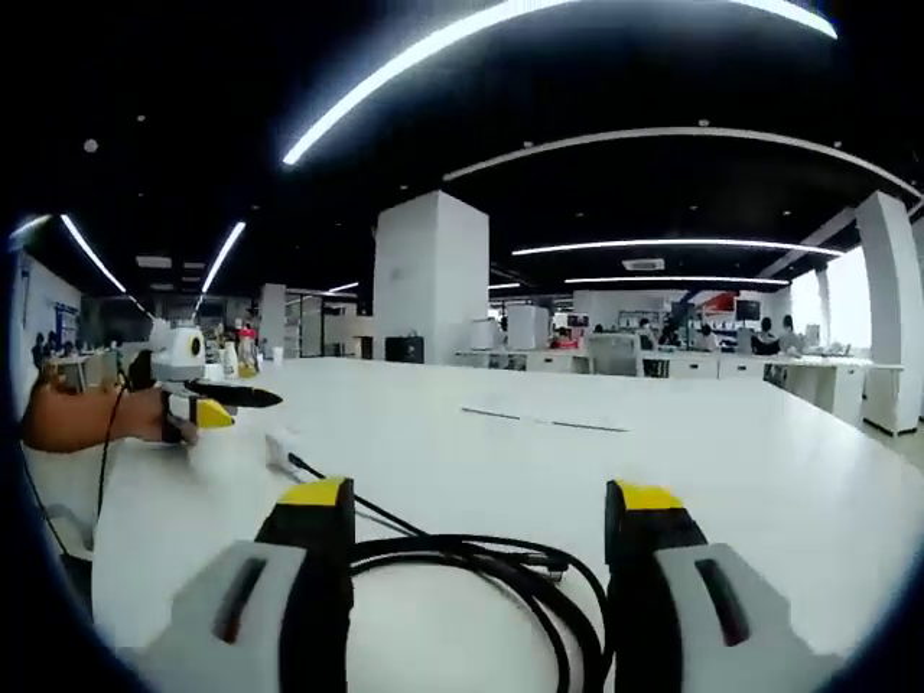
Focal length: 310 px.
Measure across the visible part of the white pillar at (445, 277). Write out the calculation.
True span: about 147.3 cm
Edges: (374, 277), (488, 277)
Span in the image = 488 - 374 = 114 px
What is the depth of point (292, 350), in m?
5.957
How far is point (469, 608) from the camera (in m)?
0.115
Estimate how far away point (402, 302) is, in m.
3.456
